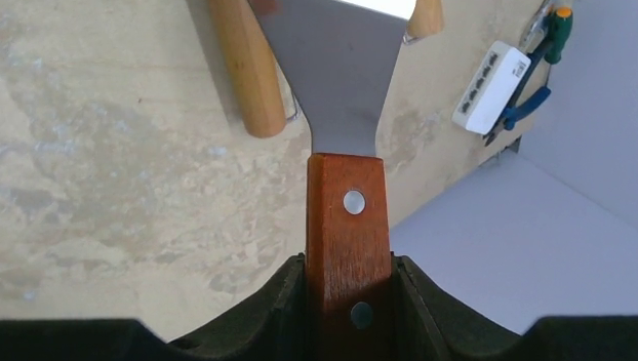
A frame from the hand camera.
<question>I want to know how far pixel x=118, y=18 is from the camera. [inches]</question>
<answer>It's roughly 9.4 in from the lens.</answer>
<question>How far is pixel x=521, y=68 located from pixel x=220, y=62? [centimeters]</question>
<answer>About 37.6 cm, straight-line.</answer>
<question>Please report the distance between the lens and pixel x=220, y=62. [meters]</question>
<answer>Depth: 0.288 m.</answer>
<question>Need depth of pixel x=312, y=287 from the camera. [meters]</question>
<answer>About 0.109 m from the camera.</answer>
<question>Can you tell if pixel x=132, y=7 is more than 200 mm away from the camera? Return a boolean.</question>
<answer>true</answer>
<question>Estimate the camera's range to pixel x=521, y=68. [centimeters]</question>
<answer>50.4 cm from the camera.</answer>
